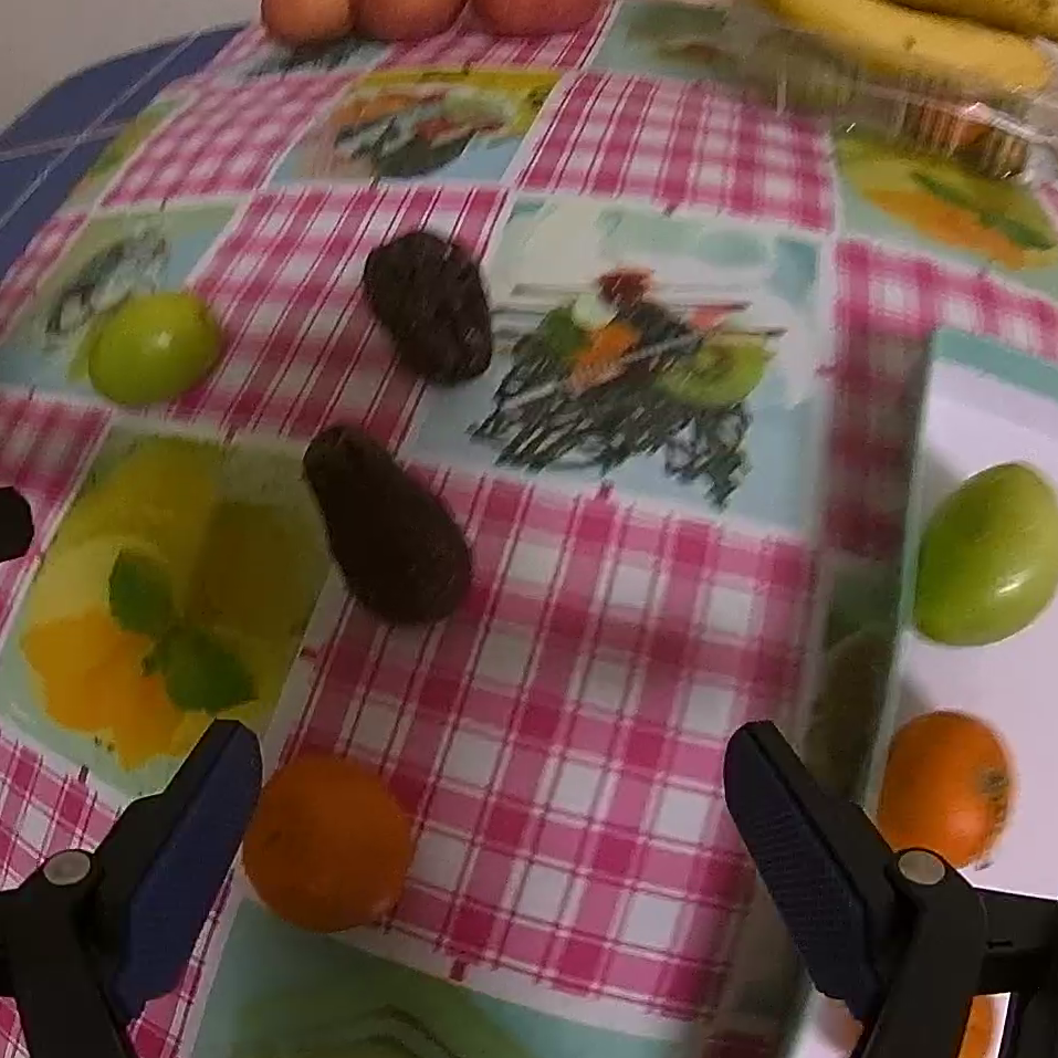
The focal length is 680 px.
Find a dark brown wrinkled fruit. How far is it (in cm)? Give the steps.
Pixel: (401, 553)
Endpoints: (320, 433), (443, 617)
Size in pixels = sqrt((443 - 320)^2 + (617 - 433)^2) = 221 px
Actual size ≈ 5.1 cm
Distance = focal length * actual size / size in pixels = 680 * 5.1 / 221 = 15.7 cm
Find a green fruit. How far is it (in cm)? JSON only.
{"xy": [991, 568], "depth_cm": 11.9}
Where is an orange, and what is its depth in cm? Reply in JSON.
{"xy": [327, 838], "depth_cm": 12.3}
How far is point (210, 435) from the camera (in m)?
0.211
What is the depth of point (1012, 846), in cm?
11.9
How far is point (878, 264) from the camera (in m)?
0.194
